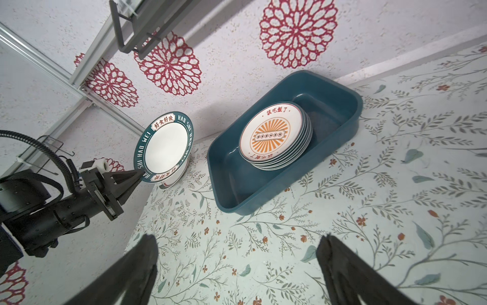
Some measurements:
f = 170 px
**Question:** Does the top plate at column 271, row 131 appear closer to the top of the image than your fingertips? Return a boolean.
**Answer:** true

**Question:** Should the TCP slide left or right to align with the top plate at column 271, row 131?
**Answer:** right

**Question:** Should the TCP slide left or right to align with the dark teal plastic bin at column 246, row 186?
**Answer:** right

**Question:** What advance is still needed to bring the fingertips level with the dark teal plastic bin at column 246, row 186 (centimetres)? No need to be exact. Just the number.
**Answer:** 29

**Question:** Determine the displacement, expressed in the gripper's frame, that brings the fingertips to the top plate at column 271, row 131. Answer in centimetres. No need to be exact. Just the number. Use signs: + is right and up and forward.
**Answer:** (8, -7, 35)

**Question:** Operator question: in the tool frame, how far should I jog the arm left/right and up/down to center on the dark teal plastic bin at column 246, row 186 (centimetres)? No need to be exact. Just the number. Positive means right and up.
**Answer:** (2, -19)

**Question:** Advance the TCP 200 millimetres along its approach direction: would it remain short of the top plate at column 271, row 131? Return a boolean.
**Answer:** true

